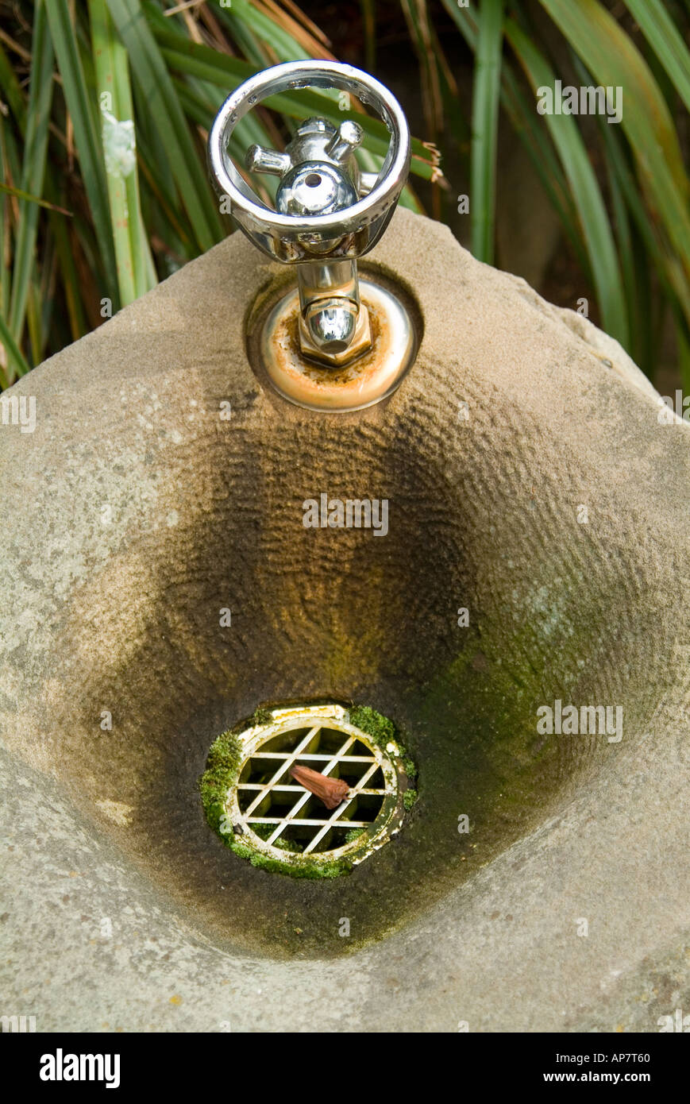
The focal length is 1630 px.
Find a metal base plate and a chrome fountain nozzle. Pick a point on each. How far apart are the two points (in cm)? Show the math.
Metal base plate: at (341, 378), depth ≈ 58.3 cm
Chrome fountain nozzle: at (318, 206), depth ≈ 51.7 cm
Difference across the image ≈ 4.8 cm
Depth difference = 58.3 − 51.7 = 6.6 cm
Total distance = √(difference across the image² + depth difference²) = √(4.8² + 6.6²) = 8.2 cm
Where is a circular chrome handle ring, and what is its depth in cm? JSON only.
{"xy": [304, 226], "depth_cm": 50.9}
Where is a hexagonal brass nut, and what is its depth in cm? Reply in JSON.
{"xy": [337, 357], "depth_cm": 57.5}
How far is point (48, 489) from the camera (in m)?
0.561
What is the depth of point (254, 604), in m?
0.611
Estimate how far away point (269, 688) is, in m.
0.610
